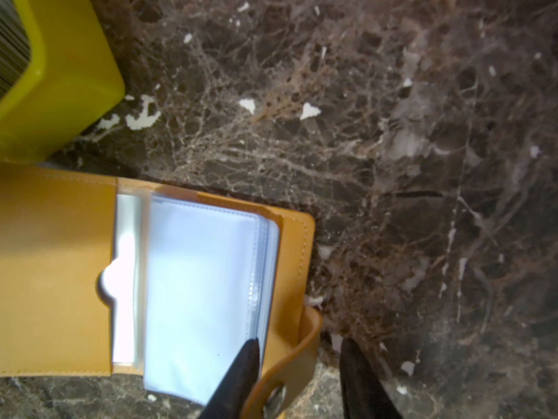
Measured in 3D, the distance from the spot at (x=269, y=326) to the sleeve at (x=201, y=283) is 36 mm.
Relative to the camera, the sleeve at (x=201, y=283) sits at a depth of 111 mm.
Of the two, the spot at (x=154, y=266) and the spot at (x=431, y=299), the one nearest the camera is the spot at (x=431, y=299).
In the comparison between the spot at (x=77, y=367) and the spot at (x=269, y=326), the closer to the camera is the spot at (x=269, y=326).
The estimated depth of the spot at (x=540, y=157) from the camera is 76 mm.
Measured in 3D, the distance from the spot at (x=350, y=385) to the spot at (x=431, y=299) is 49 mm.
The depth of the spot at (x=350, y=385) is 69 mm.
